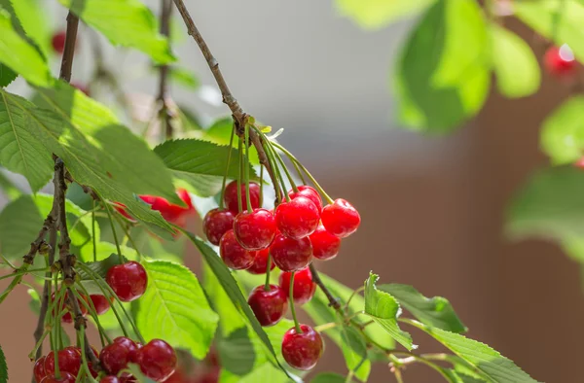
Q: The green leaf at (200, 163) is less than 300 mm from camera, true? Format: JSON
A: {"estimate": false}
Q: How much farther away does the cluster of cherries at (285, 251) sit than point (96, 116) in millimetres? Format: JSON
A: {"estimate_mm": 126}
Q: Is the separation between the ripe red cherry at (302, 347) and the camera under 1200 mm? Format: JSON
A: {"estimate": true}
Q: Which object, point (107, 156) or point (421, 311), has more distance to the camera? Format: JSON
A: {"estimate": "point (421, 311)"}
Q: From the camera, how far is the cherry stem at (227, 169) in millimetres? Format: JSON
A: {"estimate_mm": 549}
Q: the depth at point (11, 238) in millimetres? Format: JSON
A: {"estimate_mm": 618}
